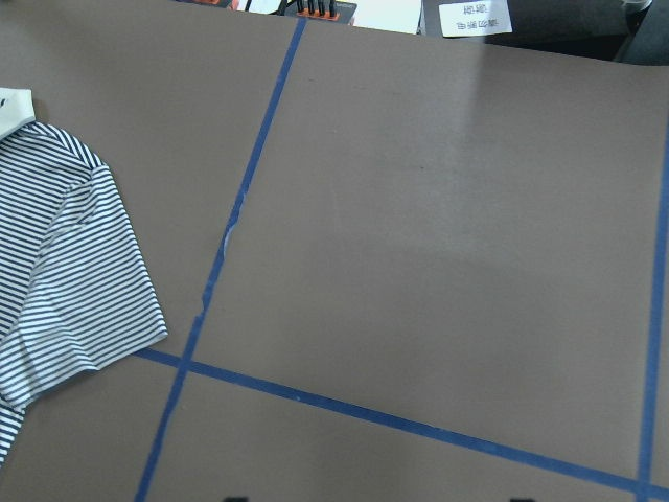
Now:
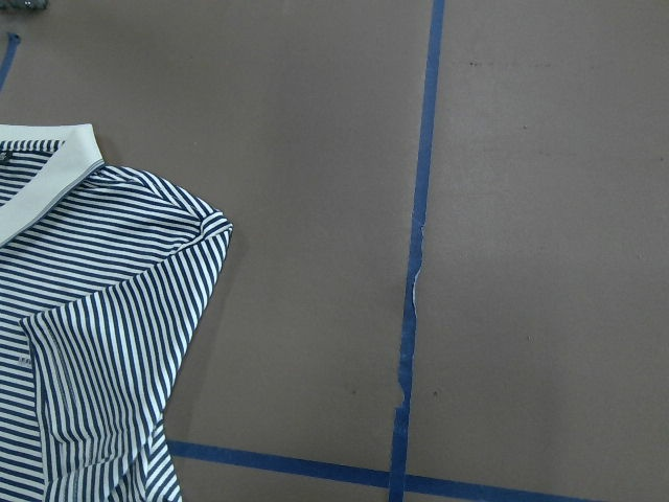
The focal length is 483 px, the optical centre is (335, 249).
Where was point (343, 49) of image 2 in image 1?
[223, 56]
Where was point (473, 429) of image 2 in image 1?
[242, 336]
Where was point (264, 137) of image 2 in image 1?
[152, 115]
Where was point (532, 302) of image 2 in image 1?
[304, 257]
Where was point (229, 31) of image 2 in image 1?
[144, 31]
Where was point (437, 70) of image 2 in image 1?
[285, 81]
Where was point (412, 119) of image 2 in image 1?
[258, 116]
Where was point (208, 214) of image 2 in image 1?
[97, 166]
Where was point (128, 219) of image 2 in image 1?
[43, 162]
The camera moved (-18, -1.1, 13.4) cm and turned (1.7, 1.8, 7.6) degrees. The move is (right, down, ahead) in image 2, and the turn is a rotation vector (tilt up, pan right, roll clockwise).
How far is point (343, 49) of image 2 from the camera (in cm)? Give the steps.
In image 1: (223, 56)
Lens distortion: small
Without the rotation = (223, 56) rotated by (-1.7, -1.8, -7.6) degrees = (185, 88)
Shift in x = 185 - 343 = -158 px
Pixels from centre = 185 - 335 = -150 px
Depth = (focal length * move right - pixels from centre * move ahead) / shift = (483 * (-18) - (-150) * 13.4) / (-158) = (-8694 - (-2010)) / (-158) = -6684 / (-158) = 42.3 cm
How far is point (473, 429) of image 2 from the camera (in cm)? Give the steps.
In image 1: (242, 336)
Lens distortion: small
Without the rotation = (242, 336) rotated by (-1.7, -1.8, -7.6) degrees = (239, 364)
Shift in x = 239 - 473 = -234 px
Pixels from centre = 239 - 335 = -96 px
Depth = (focal length * move right - pixels from centre * move ahead) / shift = (483 * (-18) - (-96) * 13.4) / (-234) = (-8694 - (-1286.4)) / (-234) = -7407.6 / (-234) = 31.7 cm
